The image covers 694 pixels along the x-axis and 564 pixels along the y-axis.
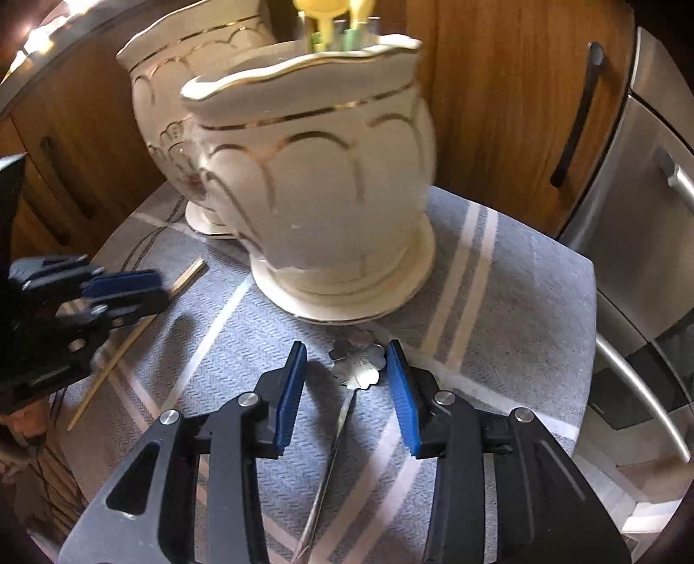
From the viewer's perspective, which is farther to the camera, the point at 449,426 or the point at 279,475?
the point at 279,475

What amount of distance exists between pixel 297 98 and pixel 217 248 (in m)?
0.15

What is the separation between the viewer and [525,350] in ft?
0.38

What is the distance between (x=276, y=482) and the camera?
97 millimetres

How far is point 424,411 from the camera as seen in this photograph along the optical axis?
7.4 centimetres

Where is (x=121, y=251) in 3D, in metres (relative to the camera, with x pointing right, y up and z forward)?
(-0.218, 0.033, 0.192)

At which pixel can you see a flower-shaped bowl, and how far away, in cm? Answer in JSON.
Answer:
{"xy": [358, 362], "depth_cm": 12.4}

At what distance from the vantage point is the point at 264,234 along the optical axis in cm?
7.8

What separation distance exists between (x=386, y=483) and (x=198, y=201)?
0.18m

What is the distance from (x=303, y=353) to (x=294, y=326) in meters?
0.03

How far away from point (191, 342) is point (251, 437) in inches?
3.89

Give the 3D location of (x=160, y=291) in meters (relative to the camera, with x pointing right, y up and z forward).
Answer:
(-0.112, -0.004, 0.134)

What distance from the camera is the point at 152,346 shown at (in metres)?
0.14

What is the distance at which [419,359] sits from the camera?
0.12 m

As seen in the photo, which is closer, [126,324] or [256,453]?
[256,453]

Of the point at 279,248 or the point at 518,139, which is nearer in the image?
the point at 279,248

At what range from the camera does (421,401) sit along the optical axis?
7.8 centimetres

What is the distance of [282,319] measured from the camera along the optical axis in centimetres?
14.3
